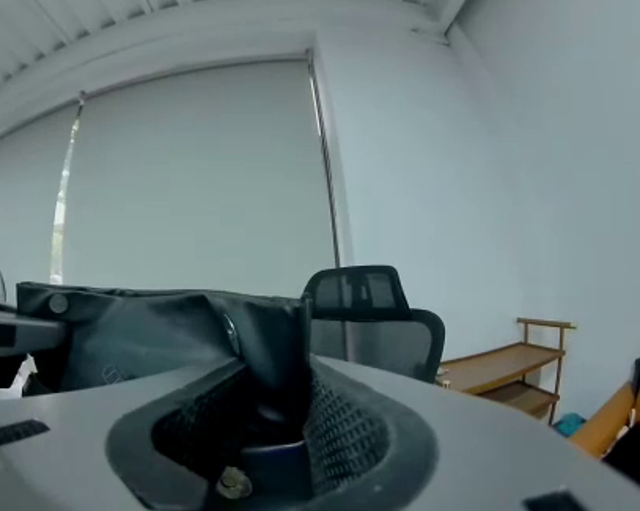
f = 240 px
Looking at this photo, what's the depth of the surface at (266,258)? -> Around 120.4 cm
What depth would a depth sensor at the camera report for the surface at (453,282)? -> Around 114.2 cm
Guess how far the surface at (387,85) is from the lens. -> Around 120.3 cm
What's the depth to the surface at (340,209)? -> Around 118.7 cm
Quick one: depth of the surface at (320,29)? -> Around 118.0 cm
